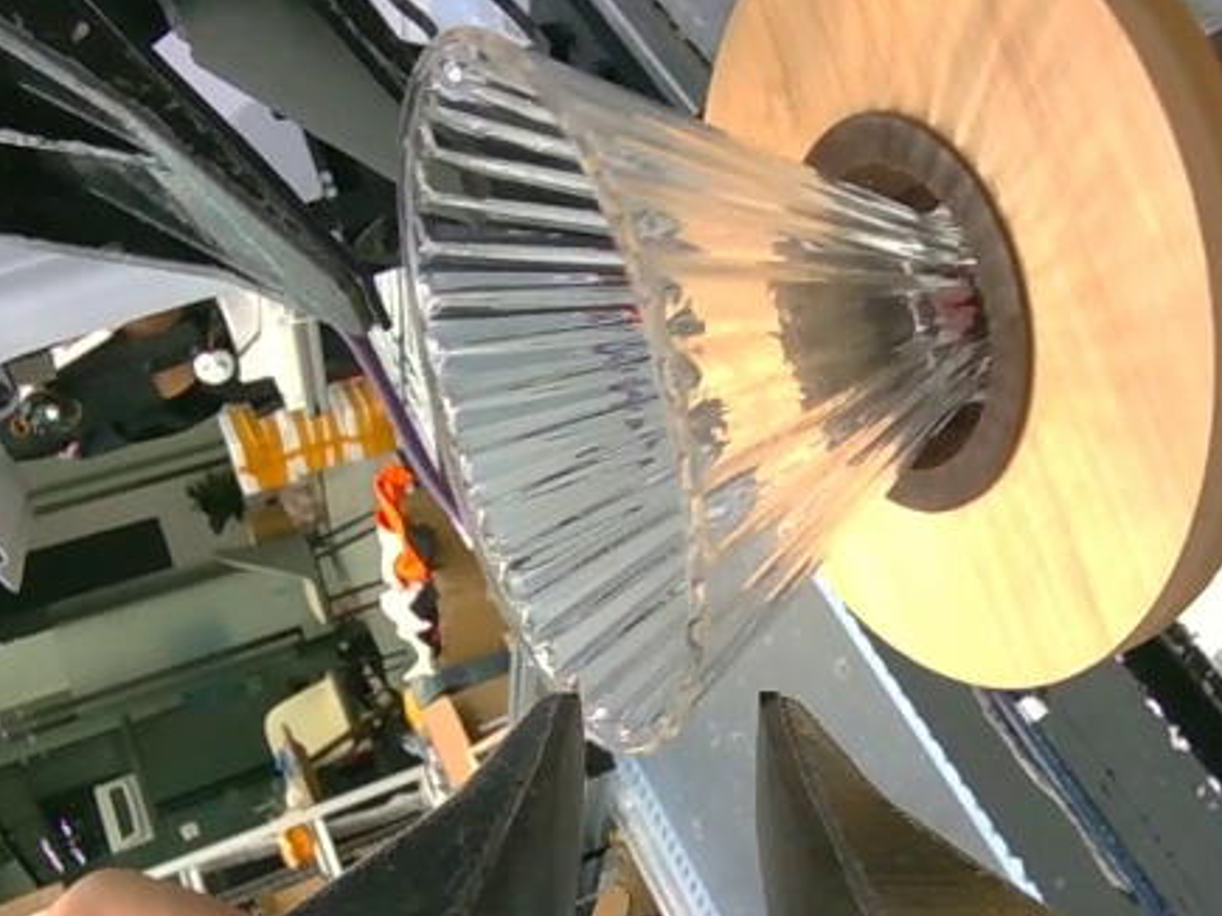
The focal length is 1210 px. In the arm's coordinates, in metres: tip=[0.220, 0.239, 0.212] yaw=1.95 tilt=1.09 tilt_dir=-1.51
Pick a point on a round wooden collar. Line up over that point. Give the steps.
Round wooden collar: pixel (981, 18)
Spot straight below the gripper: (1043, 585)
Gap right in the image ≈ -0.025 m
Gap up in the image ≈ 0.071 m
Image right, in the arm's axes = (cos(yaw), sin(yaw)) = (cos(1.95), sin(1.95)) = (-0.370, 0.929)
Image up, in the arm's axes = (-sin(yaw), cos(yaw)) = (-0.929, -0.370)
Move = gap right × image right + gap up × image up = -0.025 × (-0.370, 0.929) + 0.071 × (-0.929, -0.370) = (-0.057, -0.049) m
Goal = tip + move = (0.220, 0.239) + (-0.057, -0.049) = (0.163, 0.190) m
Distance to move = √((-0.057)² + (-0.049)²) = 0.075 m
Already lined up (within 0.02 m)? 0.075 ≥ 0.02, so no
